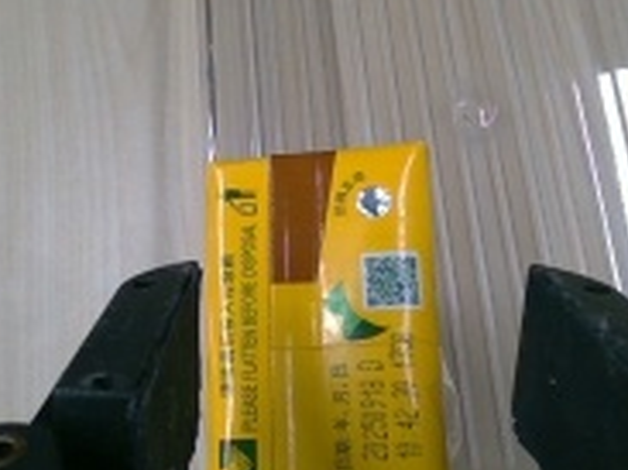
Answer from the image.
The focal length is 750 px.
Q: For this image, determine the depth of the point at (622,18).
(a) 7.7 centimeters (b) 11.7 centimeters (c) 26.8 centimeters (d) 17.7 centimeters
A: (c)
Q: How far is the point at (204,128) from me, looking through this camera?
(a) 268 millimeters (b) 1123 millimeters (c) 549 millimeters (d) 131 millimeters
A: (a)
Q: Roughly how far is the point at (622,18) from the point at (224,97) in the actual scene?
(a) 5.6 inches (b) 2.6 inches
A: (a)
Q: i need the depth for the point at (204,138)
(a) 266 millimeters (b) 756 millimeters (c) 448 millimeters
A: (a)
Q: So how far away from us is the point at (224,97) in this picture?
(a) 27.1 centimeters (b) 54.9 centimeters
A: (a)
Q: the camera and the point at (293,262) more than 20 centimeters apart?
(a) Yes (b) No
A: (b)
